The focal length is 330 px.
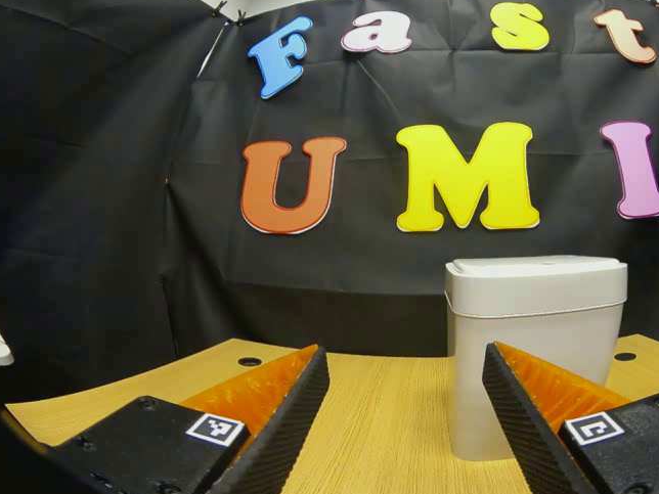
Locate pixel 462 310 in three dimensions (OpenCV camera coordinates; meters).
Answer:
(0.116, 0.068, 0.273)

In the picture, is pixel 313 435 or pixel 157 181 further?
pixel 157 181

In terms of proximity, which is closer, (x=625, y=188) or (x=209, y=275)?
(x=625, y=188)

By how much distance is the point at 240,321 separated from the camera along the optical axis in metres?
0.84

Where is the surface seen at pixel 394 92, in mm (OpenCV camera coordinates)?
(148, -444, 733)

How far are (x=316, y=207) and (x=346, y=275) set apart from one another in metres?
0.20

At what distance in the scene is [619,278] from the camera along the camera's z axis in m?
0.21

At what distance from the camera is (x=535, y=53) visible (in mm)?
606

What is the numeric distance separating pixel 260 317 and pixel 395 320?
34.1 centimetres

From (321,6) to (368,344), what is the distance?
1208 mm

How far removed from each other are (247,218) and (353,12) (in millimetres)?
810

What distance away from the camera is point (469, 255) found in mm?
659

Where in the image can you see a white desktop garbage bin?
(535, 351)

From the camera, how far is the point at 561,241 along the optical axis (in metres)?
0.59

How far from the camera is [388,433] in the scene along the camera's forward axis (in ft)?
1.26

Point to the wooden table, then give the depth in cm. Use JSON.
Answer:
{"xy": [386, 451], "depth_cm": 34.0}

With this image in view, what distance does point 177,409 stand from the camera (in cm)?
8.5

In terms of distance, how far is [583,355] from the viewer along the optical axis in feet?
0.74

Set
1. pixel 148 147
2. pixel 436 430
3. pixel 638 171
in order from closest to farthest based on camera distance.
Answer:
pixel 436 430 → pixel 638 171 → pixel 148 147
